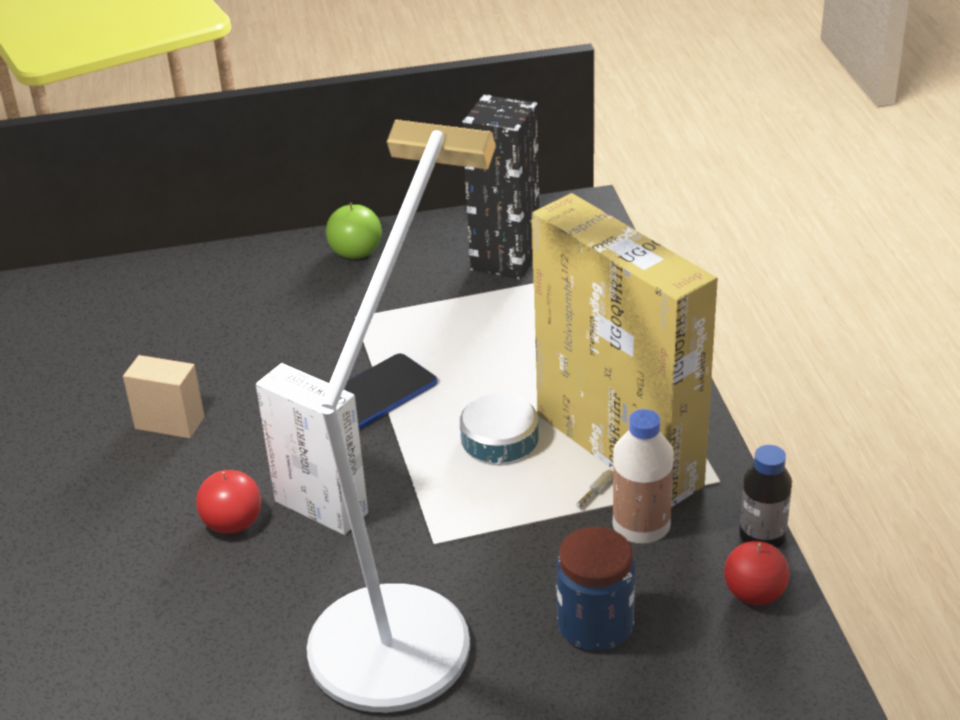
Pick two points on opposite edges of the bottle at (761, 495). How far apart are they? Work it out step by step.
Physical size ≈ 4.5 cm
Edge pixels: (743, 493), (790, 498)
Size in pixels = √((790 − 743)² + (498 − 493)²) = 47 px
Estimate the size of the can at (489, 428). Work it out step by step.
Physical size ≈ 8.2 cm
Edge pixels: (460, 430), (537, 426)
Size in pixels = √((537 − 460)² + (430 − 426)²) = 77 px
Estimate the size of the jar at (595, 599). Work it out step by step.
Physical size ≈ 11.4 cm
Edge pixels: (595, 527), (595, 649)
Size in pixels = 649 − 527 = 122 px
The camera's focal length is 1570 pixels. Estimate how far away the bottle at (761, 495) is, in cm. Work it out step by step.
Distance from the camera = focal length × physical size ÷ size in pixels = 1570 × 4.5 ÷ 47 = 150.3 cm
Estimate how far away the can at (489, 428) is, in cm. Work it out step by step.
Distance from the camera = focal length × physical size ÷ size in pixels = 1570 × 8.2 ÷ 77 = 167.2 cm
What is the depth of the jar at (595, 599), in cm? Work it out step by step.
Distance from the camera = focal length × physical size ÷ size in pixels = 1570 × 11.4 ÷ 122 = 146.7 cm
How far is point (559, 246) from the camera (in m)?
1.566
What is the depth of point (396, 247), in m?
1.303
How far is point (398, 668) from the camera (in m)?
1.440
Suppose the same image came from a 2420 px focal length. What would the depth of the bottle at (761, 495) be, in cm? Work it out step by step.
Distance from the camera = focal length × physical size ÷ size in pixels = 2420 × 4.5 ÷ 47 = 231.7 cm
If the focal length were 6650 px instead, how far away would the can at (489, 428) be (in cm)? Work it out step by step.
Distance from the camera = focal length × physical size ÷ size in pixels = 6650 × 8.2 ÷ 77 = 708.2 cm
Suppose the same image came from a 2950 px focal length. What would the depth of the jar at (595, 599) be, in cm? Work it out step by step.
Distance from the camera = focal length × physical size ÷ size in pixels = 2950 × 11.4 ÷ 122 = 275.7 cm
